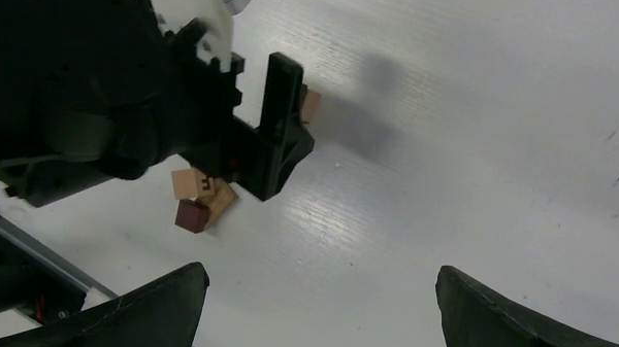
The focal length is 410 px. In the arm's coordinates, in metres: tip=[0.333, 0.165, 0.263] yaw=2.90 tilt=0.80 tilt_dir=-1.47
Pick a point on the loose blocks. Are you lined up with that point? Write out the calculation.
Loose blocks: pixel (200, 199)
Going straight down, the gripper lands at: (419, 208)
Offset right in the image ≈ -0.231 m
Offset up in the image ≈ 0.006 m
Image right, in the arm's axes = (cos(yaw), sin(yaw)) = (cos(2.90), sin(2.90)) = (-0.971, 0.239)
Image up, in the arm's axes = (-sin(yaw), cos(yaw)) = (-0.239, -0.971)
Move = offset right × image right + offset up × image up = -0.231 × (-0.971, 0.239) + 0.006 × (-0.239, -0.971) = (0.223, -0.061) m
Goal = tip + move = (0.333, 0.165) + (0.223, -0.061) = (0.556, 0.104) m
Distance to move = √(0.223² + (-0.061)²) = 0.231 m
Lined up (within 0.02 m)? 0.231 ≥ 0.02, so no
